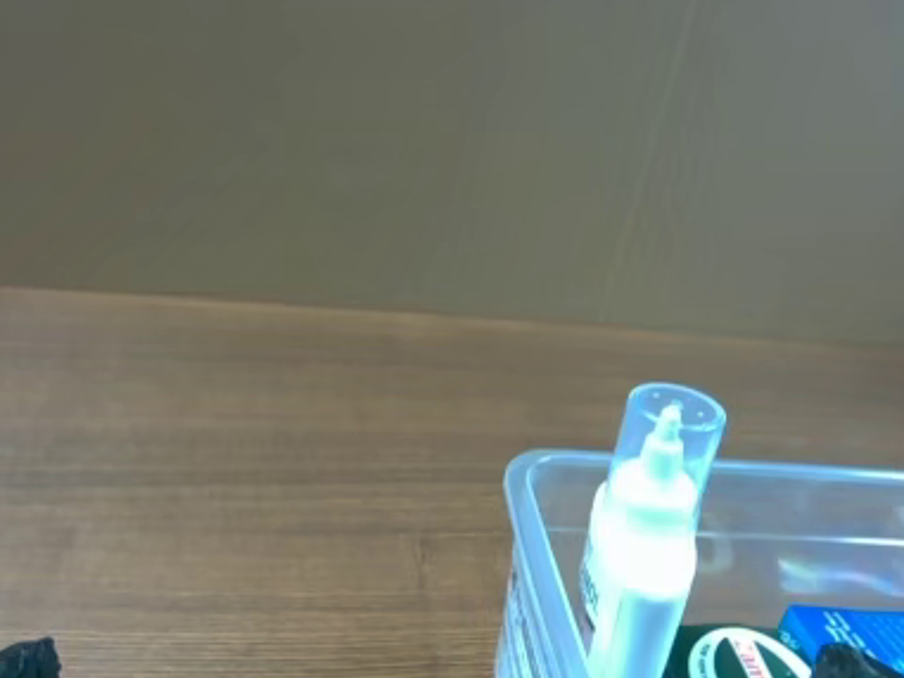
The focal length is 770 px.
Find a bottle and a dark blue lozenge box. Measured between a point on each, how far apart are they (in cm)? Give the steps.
Bottle: pixel (639, 548), depth ≈ 23.4 cm
Dark blue lozenge box: pixel (888, 634), depth ≈ 31.9 cm
Offset across the image ≈ 13.6 cm
Depth offset = 31.9 - 23.4 = 8.5 cm
Total distance = √(offset across the image² + depth offset²) = √(13.6² + 8.5²) = 16.0 cm
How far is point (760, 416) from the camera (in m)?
0.555
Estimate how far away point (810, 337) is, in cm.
69.3
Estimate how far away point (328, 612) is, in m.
0.334
